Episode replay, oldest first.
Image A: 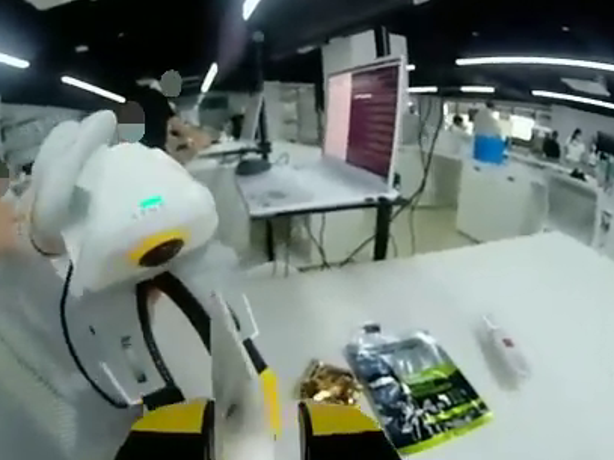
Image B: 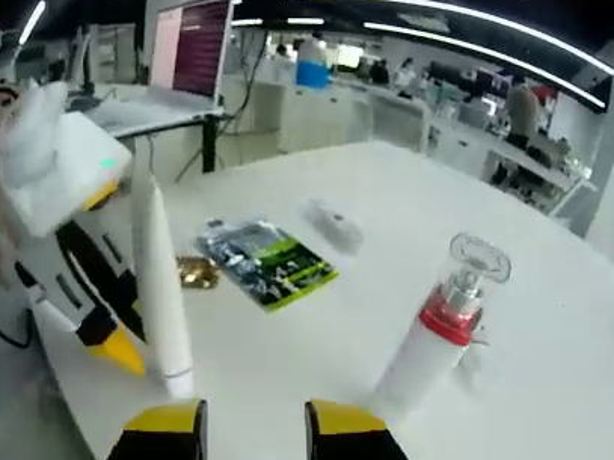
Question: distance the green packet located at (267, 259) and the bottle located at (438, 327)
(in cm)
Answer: 26.7 centimetres

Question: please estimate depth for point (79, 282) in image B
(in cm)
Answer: 16.7 centimetres

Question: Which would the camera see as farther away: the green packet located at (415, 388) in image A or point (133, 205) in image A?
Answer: the green packet located at (415, 388) in image A

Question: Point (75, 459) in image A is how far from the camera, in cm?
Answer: 17.2 centimetres

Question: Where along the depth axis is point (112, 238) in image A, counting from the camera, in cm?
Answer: 10.5 centimetres

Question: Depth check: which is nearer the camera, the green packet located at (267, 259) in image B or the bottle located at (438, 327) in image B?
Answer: the bottle

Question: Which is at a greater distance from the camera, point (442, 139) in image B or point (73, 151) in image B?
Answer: point (442, 139) in image B

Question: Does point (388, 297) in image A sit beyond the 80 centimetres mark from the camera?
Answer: no

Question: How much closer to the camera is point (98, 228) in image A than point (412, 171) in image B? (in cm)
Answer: 80.4 centimetres

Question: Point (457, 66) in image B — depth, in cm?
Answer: 432.2 centimetres

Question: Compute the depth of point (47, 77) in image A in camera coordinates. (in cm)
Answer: 348.3 centimetres

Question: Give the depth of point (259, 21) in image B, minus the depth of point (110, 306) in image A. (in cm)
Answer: 447.1 centimetres

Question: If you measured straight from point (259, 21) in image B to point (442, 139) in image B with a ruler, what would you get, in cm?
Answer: 417.2 centimetres

